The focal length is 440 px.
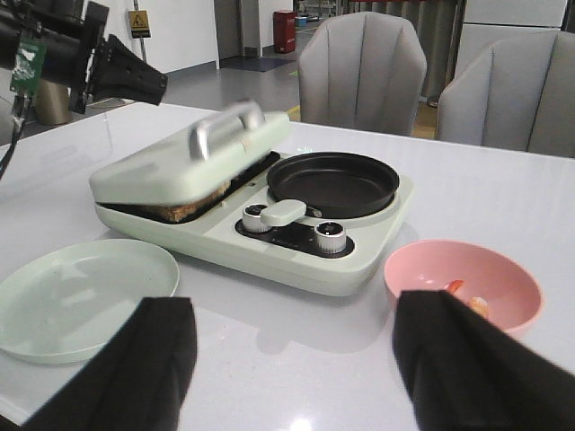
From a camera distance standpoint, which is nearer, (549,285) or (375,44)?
(549,285)

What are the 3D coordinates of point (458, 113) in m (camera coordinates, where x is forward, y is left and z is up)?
(1.214, -0.473, 0.250)

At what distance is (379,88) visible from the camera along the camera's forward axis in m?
1.754

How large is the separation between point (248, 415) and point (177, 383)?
11.42 inches

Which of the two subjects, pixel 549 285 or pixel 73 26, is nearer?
pixel 73 26

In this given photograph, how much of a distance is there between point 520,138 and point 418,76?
50.4cm

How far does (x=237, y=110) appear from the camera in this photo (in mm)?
543

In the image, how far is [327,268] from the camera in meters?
0.414

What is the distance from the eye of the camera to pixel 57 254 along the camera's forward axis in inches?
20.16

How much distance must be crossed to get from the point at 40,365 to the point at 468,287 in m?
0.404

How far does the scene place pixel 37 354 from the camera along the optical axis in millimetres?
375

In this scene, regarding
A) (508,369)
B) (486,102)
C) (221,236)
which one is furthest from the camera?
(486,102)

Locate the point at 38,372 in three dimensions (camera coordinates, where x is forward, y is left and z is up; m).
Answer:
(0.385, 0.213, -0.144)

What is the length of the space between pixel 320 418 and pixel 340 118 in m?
1.603

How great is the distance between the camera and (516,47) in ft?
3.919

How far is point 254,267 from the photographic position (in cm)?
45.4

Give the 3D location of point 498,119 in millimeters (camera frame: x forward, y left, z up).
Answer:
(1231, -588, 236)

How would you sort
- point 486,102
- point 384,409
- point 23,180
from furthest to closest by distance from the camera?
point 486,102
point 23,180
point 384,409

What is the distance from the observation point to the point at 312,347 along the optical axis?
0.407 meters

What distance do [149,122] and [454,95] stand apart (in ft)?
2.612

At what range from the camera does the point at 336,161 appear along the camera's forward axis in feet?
2.026

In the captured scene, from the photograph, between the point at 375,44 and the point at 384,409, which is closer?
the point at 384,409

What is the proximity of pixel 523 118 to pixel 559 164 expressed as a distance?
495 millimetres
